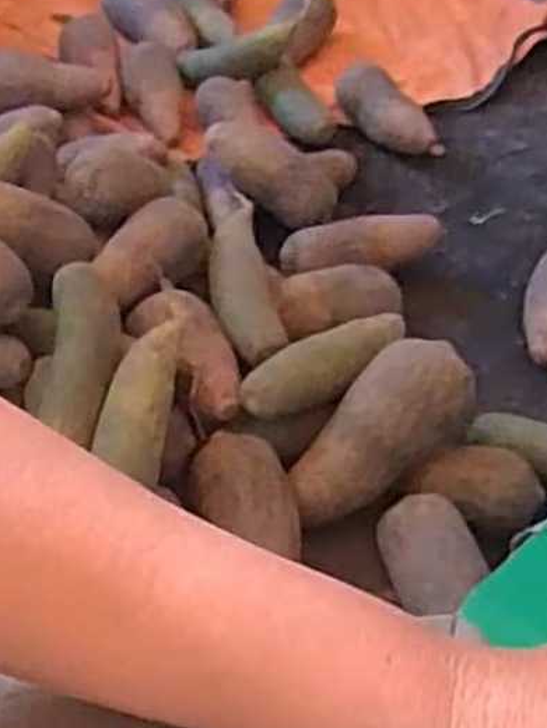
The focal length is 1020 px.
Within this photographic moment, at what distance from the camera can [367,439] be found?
2.763 feet

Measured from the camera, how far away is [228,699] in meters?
0.270

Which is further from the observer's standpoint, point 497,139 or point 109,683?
point 497,139

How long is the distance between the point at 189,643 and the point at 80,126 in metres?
0.909

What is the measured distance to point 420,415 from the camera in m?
0.829

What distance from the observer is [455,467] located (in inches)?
34.29

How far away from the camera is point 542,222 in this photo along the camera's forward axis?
3.831ft

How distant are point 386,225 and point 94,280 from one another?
343mm

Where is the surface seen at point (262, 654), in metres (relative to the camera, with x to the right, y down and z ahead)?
(-0.003, 0.073, 0.263)

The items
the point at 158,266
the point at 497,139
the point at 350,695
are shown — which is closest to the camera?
the point at 350,695

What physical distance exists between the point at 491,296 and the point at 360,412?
1.026 ft

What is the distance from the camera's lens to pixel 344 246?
40.65 inches

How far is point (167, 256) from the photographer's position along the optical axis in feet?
2.986

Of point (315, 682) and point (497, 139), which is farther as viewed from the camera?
point (497, 139)

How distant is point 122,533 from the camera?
10.97 inches

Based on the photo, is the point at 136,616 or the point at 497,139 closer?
the point at 136,616

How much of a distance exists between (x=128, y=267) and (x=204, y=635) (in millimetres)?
630

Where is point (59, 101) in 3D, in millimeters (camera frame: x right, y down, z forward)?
(-232, -286, 1079)

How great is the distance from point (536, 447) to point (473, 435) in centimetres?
5.3

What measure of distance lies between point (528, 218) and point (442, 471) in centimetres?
41.1

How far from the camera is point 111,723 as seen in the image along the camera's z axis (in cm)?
31.2

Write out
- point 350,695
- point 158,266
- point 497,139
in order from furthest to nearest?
point 497,139 > point 158,266 > point 350,695

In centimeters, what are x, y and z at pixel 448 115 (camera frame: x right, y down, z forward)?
(21.2, -30.7, 127.8)
